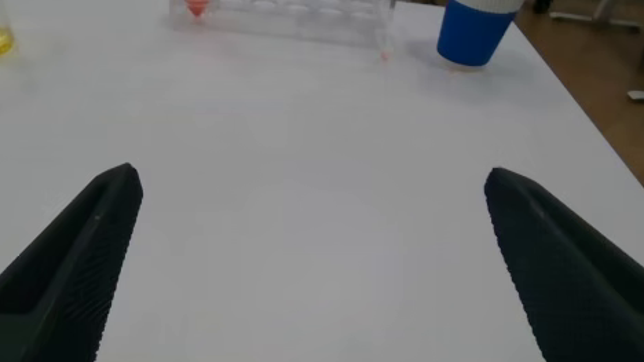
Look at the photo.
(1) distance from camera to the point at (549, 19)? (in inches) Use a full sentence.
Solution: The distance between the lens and the point at (549, 19) is 113.4 inches.
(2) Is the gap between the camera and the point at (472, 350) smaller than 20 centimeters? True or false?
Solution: false
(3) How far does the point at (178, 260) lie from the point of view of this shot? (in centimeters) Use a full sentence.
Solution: The distance between the lens and the point at (178, 260) is 26.9 centimeters.
